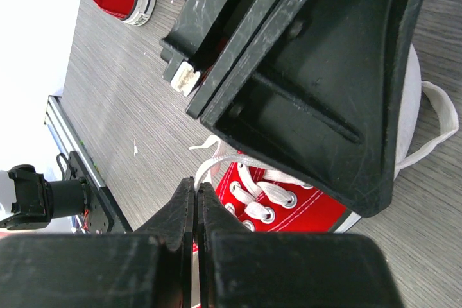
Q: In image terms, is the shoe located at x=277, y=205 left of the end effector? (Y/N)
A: N.
